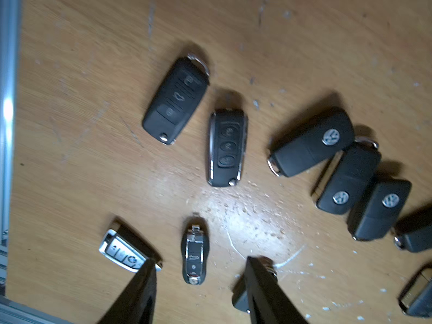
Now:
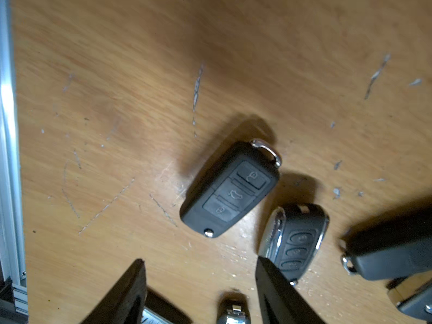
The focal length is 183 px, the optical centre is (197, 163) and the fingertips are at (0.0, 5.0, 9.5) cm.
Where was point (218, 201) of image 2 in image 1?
[167, 104]
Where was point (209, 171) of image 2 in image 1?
[161, 84]
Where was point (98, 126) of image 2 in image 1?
[81, 55]
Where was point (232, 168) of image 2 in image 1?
[174, 73]
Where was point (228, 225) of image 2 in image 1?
[177, 129]
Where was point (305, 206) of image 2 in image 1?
[230, 109]
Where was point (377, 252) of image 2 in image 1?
[286, 145]
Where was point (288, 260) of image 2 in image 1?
[224, 155]
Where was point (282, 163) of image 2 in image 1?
[213, 78]
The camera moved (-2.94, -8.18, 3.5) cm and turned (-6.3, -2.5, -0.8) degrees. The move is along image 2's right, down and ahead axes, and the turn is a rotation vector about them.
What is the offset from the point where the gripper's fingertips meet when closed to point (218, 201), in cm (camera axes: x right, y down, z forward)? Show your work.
Same point in image 1: (167, 104)
Lens distortion: small
Corrected for the turn = (167, 104) rotated by (6.3, 2.5, 0.8) degrees = (175, 81)
Disparity in y = 81 - 201 = -120 px
Pixels from centre = 81 - 163 = -82 px
Depth = (focal length · move down - pixels from centre · move ahead) / disparity = (183 · (-8.18) - (-82) · 3.5) / (-120) = (-1496.94 - (-287)) / (-120) = -1209.94 / (-120) = 10.1 cm
Right of the camera = (x - centre x) · depth / focal length = (218 - 197) · 10.1 / 183 = 1.2 cm
Down from the camera = (y - centre y) · depth / focal length = (201 - 163) · 10.1 / 183 = 2.1 cm
From the fingertips = (right, down, depth) - fingertips = (1.2, 2.1, 10.1) - (0.0, 5.0, 9.5) = (1.2, -2.9, 0.6) cm
Is that point where the fingertips would close? no
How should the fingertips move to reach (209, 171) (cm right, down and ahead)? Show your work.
Same point in image 1: (161, 84)
Lens distortion: small
Corrected for the turn = (161, 84) rotated by (6.3, 2.5, 0.8) degrees = (169, 59)
Disparity in y = 59 - 171 = -112 px
Pixels from centre = 59 - 163 = -104 px
Depth = (focal length · move down - pixels from centre · move ahead) / disparity = (183 · (-8.18) - (-104) · 3.5) / (-112) = (-1496.94 - (-364)) / (-112) = -1132.94 / (-112) = 10.1 cm
Right of the camera = (x - centre x) · depth / focal length = (209 - 197) · 10.1 / 183 = 0.7 cm
Down from the camera = (y - centre y) · depth / focal length = (171 - 163) · 10.1 / 183 = 0.4 cm
From the fingertips = (right, down, depth) - fingertips = (0.7, 0.4, 10.1) - (0.0, 5.0, 9.5) = (0.7, -4.6, 0.6) cm
Is that point where the fingertips would close? no
